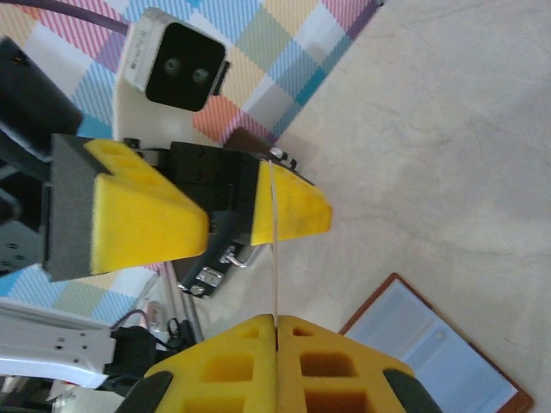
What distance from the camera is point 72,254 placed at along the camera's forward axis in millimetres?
121

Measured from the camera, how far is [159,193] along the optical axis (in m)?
0.12

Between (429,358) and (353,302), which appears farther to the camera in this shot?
(353,302)

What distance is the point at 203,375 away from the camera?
6.5 cm

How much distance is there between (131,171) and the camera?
12.4cm

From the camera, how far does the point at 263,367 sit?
6.5cm

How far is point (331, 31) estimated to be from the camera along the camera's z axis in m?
0.70

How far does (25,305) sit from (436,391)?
0.79 meters

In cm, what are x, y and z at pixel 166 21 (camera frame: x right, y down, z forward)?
(-5.0, -9.0, 16.1)

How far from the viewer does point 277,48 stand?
2.215ft

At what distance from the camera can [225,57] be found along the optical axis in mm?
190

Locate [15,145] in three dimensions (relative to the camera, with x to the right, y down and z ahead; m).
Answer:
(-0.149, -0.036, 0.196)

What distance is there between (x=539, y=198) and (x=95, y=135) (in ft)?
2.19

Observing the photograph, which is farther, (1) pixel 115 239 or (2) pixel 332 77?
(2) pixel 332 77

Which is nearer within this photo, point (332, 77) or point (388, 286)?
point (388, 286)

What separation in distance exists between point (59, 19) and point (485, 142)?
0.63 m

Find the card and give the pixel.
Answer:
[275,258]

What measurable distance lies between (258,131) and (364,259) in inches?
16.81
